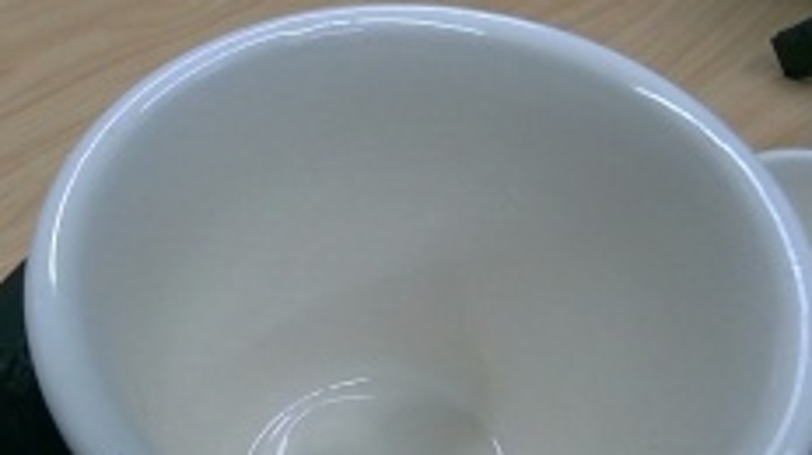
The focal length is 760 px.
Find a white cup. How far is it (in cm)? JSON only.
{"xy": [425, 320], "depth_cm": 12.0}
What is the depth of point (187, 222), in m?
0.097
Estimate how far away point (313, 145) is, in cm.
10.2
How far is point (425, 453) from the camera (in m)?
0.121
